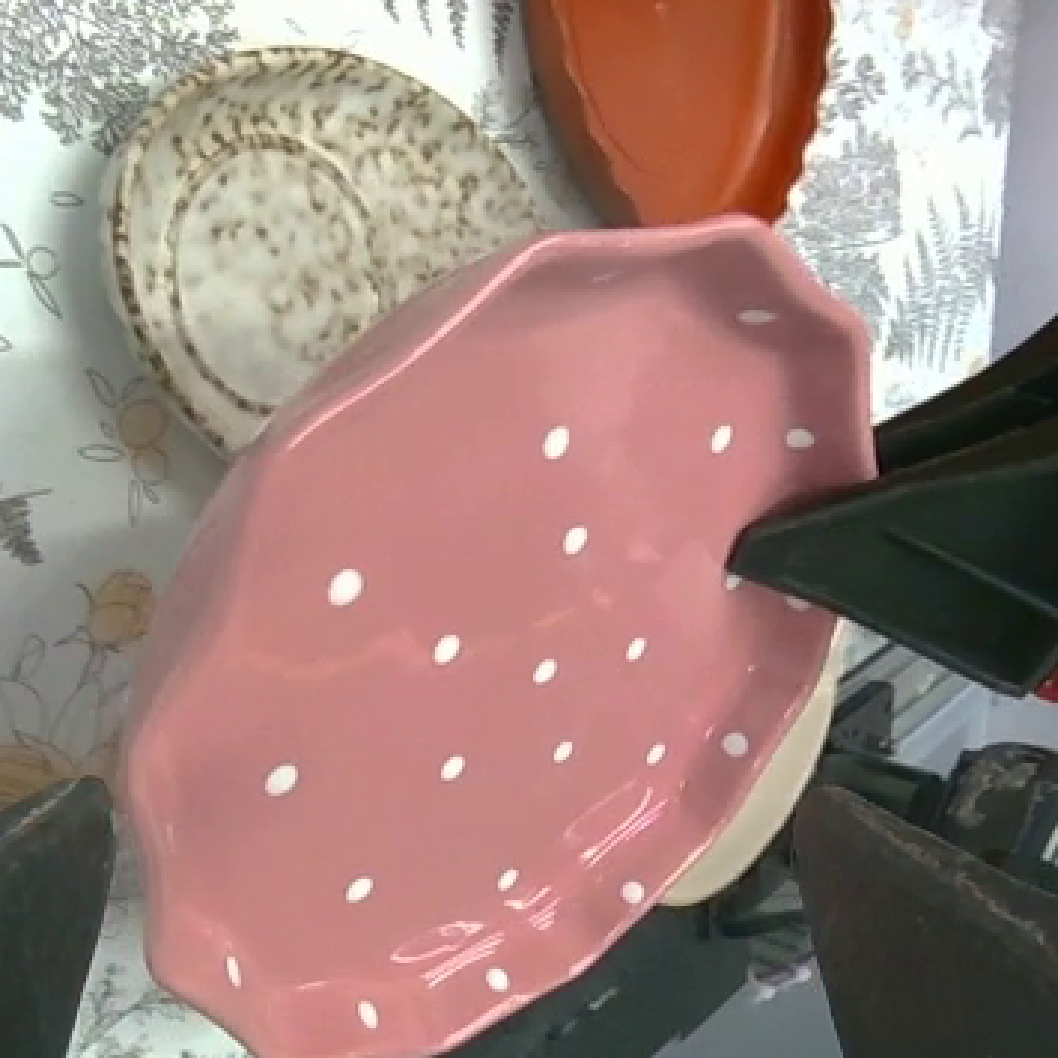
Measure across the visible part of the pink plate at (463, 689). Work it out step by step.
Actual size ≈ 18.1 cm
Edges: (159, 979), (821, 289)
Size in pixels = √((821 − 159)² + (979 − 289)²) = 956 px
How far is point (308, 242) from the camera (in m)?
0.29
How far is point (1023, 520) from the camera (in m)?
0.27
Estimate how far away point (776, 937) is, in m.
0.60
